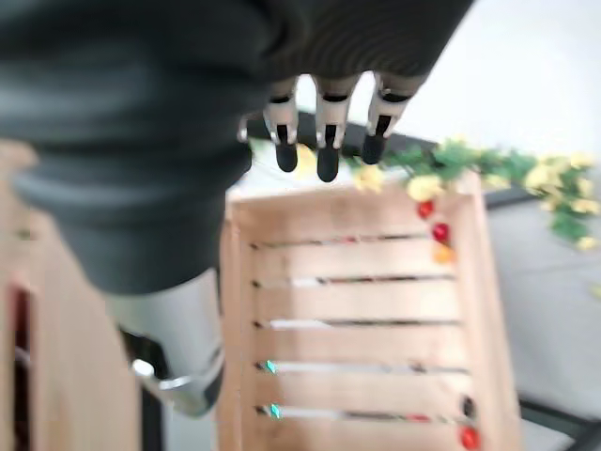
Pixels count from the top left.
Q1. Tell me if the spot at (347,216) is farther away than the spot at (388,62).
A1. yes

Q2. At what distance from the camera does the spot at (271,225) appear (mm)?
A2. roughly 549 mm

Q3. Given 100 mm, is the spot at (128,338) nearer the camera than that?
A3. yes

Q4. the depth at the spot at (552,374) (mm)?
A4. roughly 621 mm

Q5. what depth is the spot at (220,205) at
I need it in mm.
A5. roughly 64 mm

